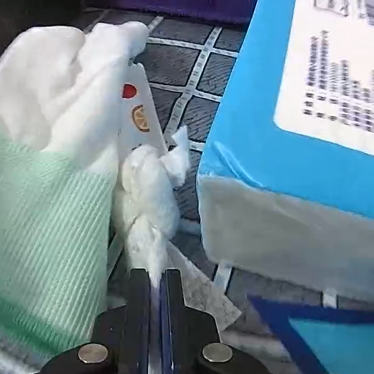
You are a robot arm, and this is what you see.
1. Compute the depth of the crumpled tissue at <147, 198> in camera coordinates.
~125 millimeters
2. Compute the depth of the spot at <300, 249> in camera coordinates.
~107 millimeters
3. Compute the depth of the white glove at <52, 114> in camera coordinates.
~130 millimeters
